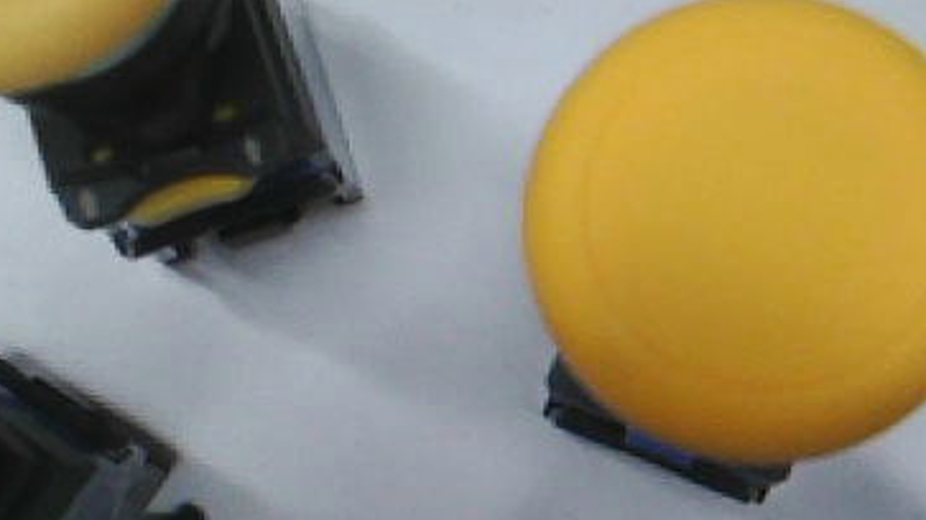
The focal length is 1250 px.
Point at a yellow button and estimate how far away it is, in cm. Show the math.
Location: (764, 197)
Edge pixels: (658, 18), (867, 435)
Apparent span = sqrt((867 - 658)**2 + (435 - 18)**2) = 466 px
True span ~ 3.7 cm
Depth = focal length * true span / apparent span = 1250 * 3.7 / 466 = 9.9 cm
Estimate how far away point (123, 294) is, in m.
0.172
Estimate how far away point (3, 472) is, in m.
0.132
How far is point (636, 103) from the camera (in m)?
0.099
